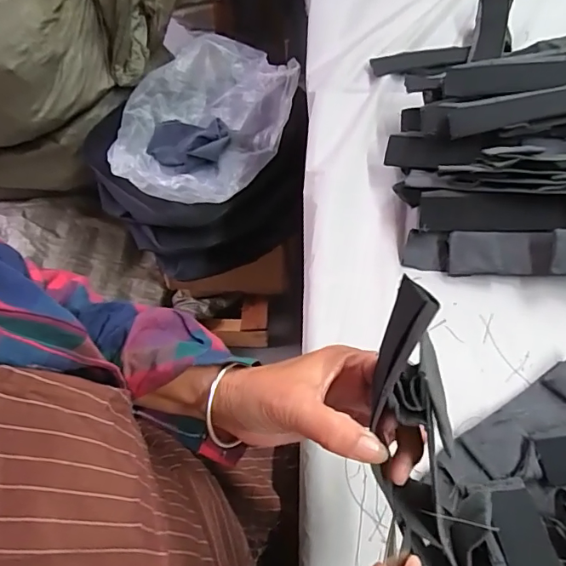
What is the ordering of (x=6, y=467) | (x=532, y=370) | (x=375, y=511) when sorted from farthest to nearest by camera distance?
(x=532, y=370)
(x=375, y=511)
(x=6, y=467)

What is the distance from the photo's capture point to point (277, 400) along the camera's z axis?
10.20 inches

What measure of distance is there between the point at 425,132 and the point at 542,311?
240mm

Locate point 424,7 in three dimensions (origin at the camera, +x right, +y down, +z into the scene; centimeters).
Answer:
(23.8, -46.3, 81.5)

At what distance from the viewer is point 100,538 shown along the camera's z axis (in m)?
0.209

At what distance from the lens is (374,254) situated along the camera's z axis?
21.79 inches

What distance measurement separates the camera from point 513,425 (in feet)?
1.363

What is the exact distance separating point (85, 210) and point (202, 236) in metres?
0.621

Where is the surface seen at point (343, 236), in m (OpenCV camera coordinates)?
(0.072, -0.055, 0.570)

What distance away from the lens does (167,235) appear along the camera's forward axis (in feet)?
3.126

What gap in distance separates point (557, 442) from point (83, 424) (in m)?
0.376

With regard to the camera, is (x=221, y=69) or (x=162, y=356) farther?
(x=221, y=69)

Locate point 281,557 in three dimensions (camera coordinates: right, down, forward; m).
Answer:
(-0.002, 0.266, 0.450)

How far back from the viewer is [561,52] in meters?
0.563

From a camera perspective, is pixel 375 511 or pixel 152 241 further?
pixel 152 241

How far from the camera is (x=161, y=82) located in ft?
3.384

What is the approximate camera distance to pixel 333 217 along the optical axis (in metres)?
0.582

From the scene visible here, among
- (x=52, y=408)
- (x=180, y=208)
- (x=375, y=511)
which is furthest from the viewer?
(x=180, y=208)

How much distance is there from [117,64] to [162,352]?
973 millimetres

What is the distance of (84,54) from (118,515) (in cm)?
108.1

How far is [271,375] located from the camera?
0.929 feet

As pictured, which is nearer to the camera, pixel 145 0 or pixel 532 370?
pixel 532 370

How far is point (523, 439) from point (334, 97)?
0.519 metres
